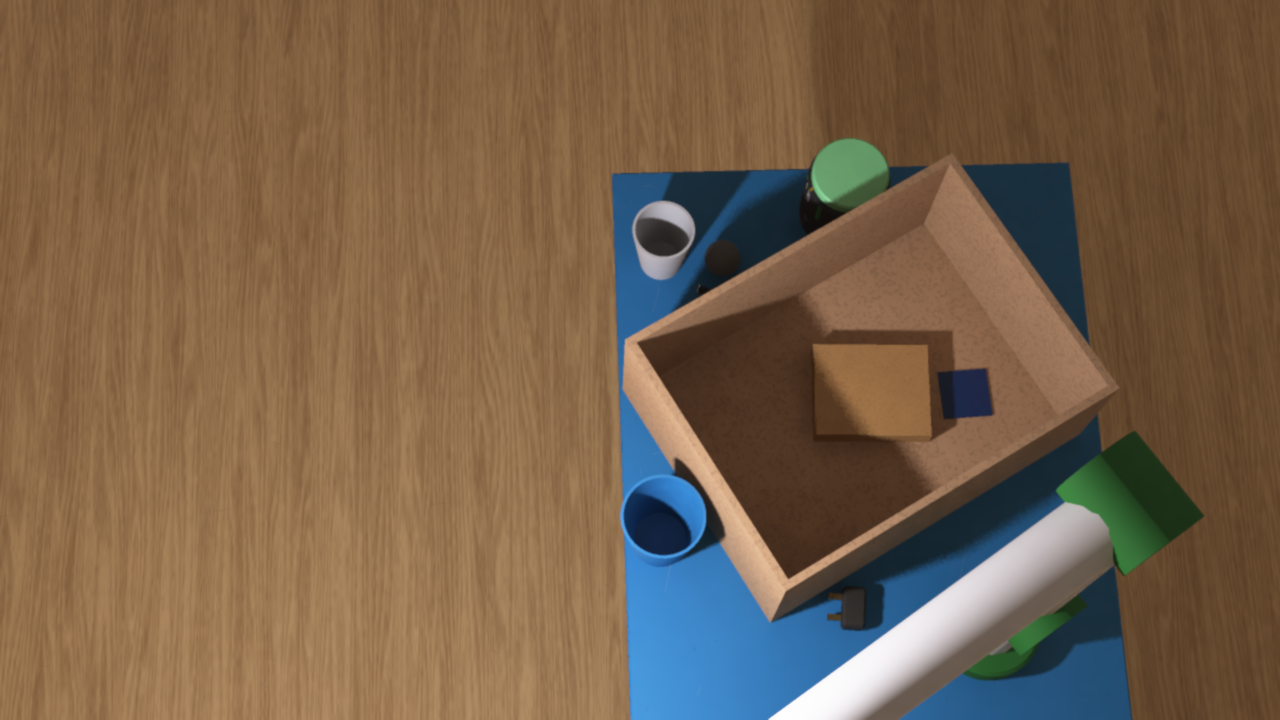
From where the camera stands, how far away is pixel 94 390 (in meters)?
2.817

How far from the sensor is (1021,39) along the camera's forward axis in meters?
3.028

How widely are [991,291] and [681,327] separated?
35.7 cm

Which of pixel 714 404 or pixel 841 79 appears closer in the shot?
pixel 714 404

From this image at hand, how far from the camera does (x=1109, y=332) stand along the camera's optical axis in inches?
113.41

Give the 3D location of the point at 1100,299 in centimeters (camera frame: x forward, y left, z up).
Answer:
(289.6, -68.9, 9.1)

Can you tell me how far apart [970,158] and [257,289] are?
3.597 ft

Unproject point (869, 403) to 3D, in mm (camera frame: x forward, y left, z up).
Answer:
(2082, -247, -47)

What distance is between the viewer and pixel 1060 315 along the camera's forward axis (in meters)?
1.969

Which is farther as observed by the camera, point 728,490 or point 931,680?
point 728,490

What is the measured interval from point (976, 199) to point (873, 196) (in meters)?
0.114

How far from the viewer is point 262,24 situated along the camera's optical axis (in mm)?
3006

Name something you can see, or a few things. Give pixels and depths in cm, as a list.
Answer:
- cup [663,519]: 206.4 cm

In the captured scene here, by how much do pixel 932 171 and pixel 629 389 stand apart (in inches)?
15.51

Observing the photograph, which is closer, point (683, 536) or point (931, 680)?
point (931, 680)

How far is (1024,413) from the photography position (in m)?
2.111

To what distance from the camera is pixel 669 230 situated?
84.07 inches

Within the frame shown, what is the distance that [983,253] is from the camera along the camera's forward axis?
6.772 feet
